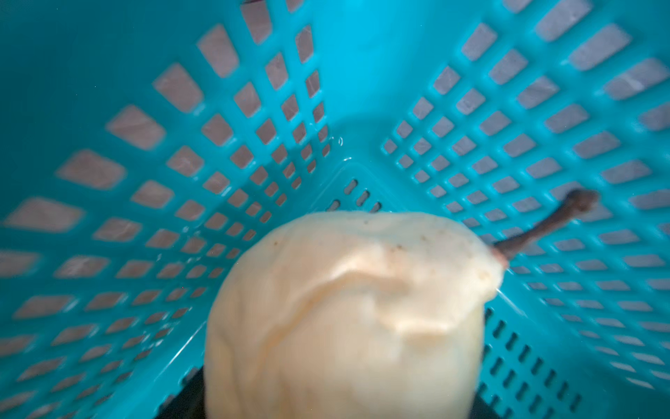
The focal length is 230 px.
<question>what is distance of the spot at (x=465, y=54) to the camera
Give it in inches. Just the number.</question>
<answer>2.9</answer>
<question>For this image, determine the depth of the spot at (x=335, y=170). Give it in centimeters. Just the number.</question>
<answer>12.9</answer>
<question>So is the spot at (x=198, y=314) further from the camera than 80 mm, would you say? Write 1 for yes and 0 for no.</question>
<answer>1</answer>
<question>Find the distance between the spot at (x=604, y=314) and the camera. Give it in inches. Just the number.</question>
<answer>4.0</answer>
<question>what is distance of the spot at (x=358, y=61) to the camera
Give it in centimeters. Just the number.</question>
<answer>8.2</answer>
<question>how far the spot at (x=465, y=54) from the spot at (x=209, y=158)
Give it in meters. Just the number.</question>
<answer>0.082</answer>
